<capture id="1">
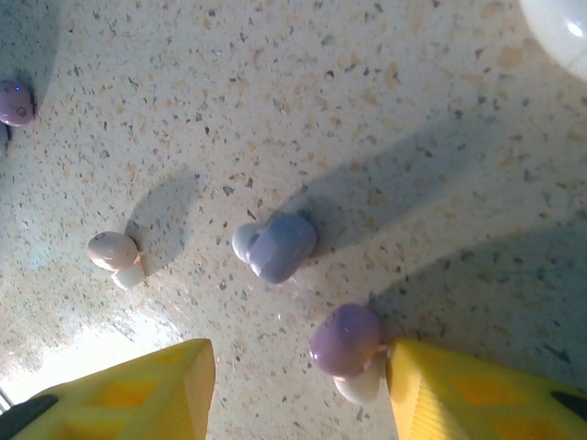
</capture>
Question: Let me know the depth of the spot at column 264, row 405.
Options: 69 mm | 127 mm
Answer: 127 mm

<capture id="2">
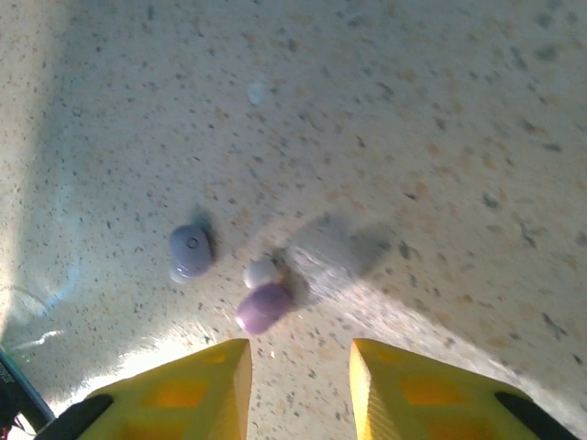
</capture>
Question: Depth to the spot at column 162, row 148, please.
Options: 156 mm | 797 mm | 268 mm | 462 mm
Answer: 156 mm

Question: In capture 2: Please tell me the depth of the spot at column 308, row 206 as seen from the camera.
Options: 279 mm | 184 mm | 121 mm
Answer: 121 mm

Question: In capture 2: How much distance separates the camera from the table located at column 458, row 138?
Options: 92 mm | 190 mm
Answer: 92 mm

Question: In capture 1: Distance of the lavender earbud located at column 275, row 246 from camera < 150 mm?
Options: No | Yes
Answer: Yes

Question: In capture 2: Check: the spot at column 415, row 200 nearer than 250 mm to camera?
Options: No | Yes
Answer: Yes

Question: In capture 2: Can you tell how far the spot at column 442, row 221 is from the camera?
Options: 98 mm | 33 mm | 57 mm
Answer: 98 mm

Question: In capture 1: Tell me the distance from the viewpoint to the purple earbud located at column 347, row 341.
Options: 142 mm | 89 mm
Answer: 89 mm

